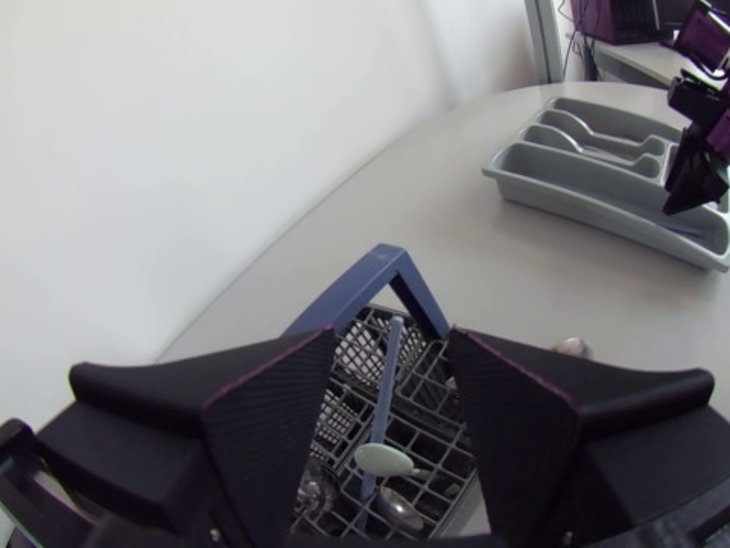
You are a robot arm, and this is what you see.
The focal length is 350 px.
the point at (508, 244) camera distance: 16 in.
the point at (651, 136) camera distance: 14 in.
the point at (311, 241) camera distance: 22 in.
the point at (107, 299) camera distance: 17 in.
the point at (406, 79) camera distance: 27 in.
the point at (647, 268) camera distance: 12 in.
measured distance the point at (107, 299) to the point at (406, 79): 29 in.
